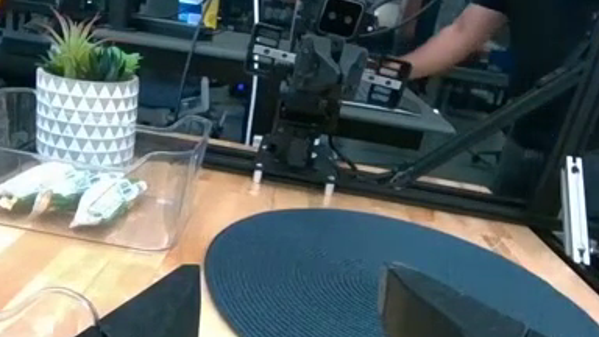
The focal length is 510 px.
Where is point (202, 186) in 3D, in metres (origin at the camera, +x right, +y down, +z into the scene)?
(-0.138, 0.025, 0.696)

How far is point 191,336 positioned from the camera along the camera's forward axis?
0.09 meters

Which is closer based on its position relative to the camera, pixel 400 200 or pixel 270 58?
pixel 270 58

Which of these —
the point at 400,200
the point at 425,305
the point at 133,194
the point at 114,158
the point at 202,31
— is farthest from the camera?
the point at 202,31

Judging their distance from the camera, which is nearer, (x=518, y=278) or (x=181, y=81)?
(x=518, y=278)

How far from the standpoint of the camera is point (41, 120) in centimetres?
62.7

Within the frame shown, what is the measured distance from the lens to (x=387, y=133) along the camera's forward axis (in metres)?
1.12

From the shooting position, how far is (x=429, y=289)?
0.09 metres

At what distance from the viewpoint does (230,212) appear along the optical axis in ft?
2.05

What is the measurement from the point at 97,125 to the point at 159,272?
0.865 ft

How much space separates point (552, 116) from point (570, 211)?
151mm

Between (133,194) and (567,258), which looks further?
(567,258)

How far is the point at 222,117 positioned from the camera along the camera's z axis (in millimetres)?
1132

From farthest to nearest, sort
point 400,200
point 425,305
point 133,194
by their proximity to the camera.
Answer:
point 400,200 → point 133,194 → point 425,305

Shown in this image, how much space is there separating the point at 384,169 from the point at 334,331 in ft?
1.61

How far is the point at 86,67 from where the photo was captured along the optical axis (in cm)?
62.7

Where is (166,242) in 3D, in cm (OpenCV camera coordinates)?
(-13.6, 7.5, 49.6)

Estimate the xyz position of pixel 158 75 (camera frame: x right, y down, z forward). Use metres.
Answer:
(-0.314, -0.205, 1.097)

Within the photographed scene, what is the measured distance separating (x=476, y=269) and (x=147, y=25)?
923mm

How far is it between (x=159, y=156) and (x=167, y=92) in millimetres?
685

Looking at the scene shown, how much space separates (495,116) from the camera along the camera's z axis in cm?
78.0

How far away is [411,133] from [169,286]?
3.513 ft

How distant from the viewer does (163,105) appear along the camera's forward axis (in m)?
1.12
